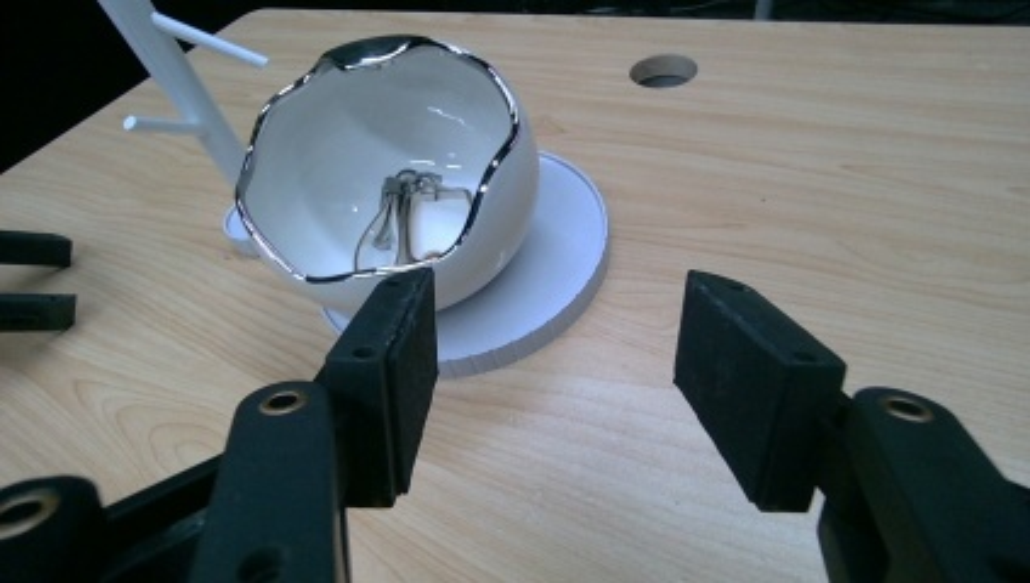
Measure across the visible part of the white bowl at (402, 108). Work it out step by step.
Actual span ≈ 13.6 cm
Opposite edges: (241, 174), (538, 174)
Span in the image = 538 - 241 = 297 px
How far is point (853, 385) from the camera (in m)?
0.217
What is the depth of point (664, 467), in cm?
21.0
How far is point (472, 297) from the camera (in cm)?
26.8
